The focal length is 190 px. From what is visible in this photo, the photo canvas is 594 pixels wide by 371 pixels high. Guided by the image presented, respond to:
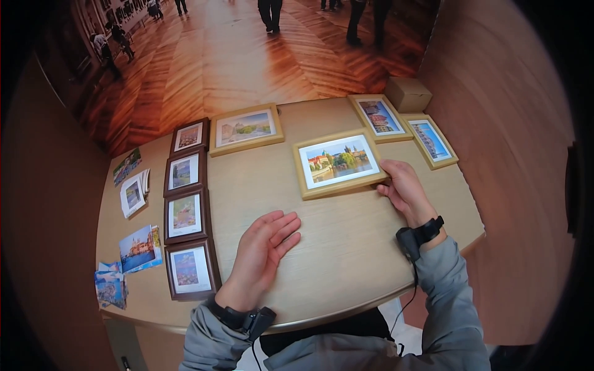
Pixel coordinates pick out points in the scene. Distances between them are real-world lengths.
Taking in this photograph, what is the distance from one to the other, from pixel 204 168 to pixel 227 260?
23.0cm

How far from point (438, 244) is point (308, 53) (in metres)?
0.525

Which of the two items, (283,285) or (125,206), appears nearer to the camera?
(283,285)

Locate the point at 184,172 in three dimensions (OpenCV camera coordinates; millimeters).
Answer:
(-269, -43, 432)

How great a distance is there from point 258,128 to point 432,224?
0.474 metres

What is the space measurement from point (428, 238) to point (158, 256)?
582 millimetres

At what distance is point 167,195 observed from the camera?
39.8 centimetres

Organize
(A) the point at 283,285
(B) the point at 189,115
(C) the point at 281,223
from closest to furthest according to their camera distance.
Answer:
(A) the point at 283,285 → (C) the point at 281,223 → (B) the point at 189,115

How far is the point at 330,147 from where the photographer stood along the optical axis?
434mm

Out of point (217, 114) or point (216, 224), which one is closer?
point (216, 224)

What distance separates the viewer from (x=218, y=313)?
0.809ft

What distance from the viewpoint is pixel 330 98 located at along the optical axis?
0.546m

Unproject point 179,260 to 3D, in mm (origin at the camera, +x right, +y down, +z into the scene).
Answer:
(-230, 149, 332)

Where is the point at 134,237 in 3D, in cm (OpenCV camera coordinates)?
(-41.1, 12.7, 37.0)

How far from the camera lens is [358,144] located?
0.422 metres

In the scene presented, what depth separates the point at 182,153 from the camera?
457 millimetres

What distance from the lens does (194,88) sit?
41.2 centimetres

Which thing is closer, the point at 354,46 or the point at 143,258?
the point at 143,258

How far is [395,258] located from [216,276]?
0.359m

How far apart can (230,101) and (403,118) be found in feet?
1.724

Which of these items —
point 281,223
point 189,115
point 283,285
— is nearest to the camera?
point 283,285

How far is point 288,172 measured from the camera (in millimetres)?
433

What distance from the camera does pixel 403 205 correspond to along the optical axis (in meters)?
0.333
